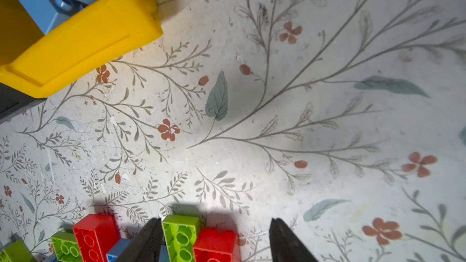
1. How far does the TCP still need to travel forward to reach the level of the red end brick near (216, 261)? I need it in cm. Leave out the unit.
2.5
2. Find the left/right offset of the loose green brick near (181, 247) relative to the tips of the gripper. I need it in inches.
left: 1.3
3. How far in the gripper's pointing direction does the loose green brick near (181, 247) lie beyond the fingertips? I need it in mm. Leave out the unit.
38
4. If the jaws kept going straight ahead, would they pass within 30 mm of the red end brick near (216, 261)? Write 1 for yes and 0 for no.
0
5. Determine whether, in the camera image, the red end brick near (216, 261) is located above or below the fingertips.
below
